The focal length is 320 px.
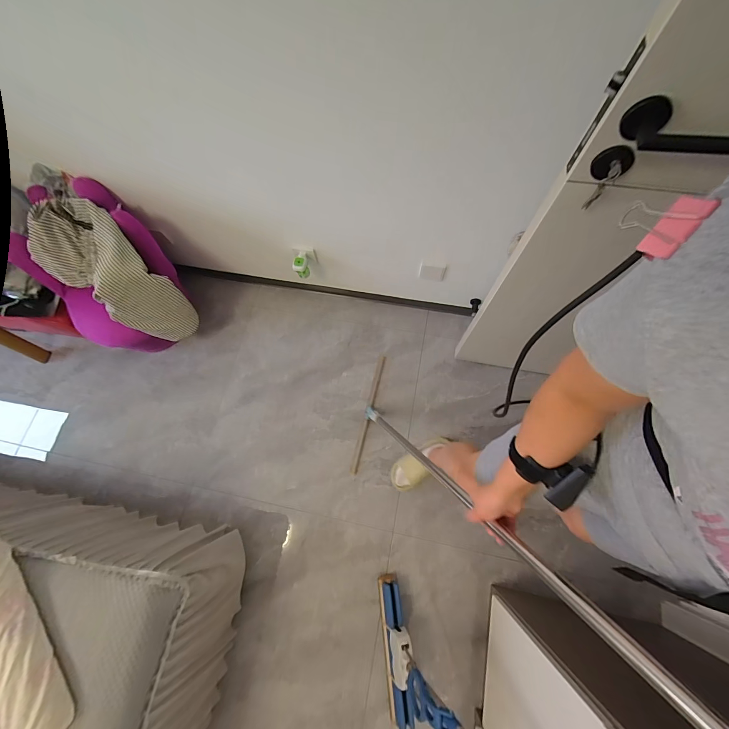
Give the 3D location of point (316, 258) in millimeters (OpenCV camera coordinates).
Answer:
(-181, -399, 1220)

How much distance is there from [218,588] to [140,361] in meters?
0.974

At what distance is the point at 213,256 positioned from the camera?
4.491 feet

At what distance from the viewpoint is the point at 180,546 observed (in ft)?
2.919

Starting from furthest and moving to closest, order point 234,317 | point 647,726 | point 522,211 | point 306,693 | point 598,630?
1. point 234,317
2. point 306,693
3. point 522,211
4. point 647,726
5. point 598,630

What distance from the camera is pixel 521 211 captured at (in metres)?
0.923

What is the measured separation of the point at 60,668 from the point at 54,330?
1248 millimetres

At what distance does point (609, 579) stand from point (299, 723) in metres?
1.077

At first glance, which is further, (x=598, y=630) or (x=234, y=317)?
(x=234, y=317)

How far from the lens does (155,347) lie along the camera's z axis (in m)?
1.346

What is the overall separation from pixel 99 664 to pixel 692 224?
3.606 ft

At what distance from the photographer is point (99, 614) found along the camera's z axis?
26.68 inches

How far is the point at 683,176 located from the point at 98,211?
1.439 m

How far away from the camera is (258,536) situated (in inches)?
46.65

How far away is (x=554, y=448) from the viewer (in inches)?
17.23

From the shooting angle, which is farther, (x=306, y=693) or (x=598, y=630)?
(x=306, y=693)

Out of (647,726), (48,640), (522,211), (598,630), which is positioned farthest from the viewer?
(522,211)

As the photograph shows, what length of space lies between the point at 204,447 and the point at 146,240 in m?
0.783

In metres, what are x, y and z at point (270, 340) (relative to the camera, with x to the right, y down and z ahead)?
(-0.416, -0.106, 1.430)

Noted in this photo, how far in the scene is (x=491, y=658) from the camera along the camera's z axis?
3.215 feet

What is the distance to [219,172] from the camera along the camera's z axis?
3.007ft

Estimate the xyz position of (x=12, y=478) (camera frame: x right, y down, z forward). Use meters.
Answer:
(-1.360, 0.439, 1.255)

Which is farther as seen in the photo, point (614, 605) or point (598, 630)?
point (614, 605)
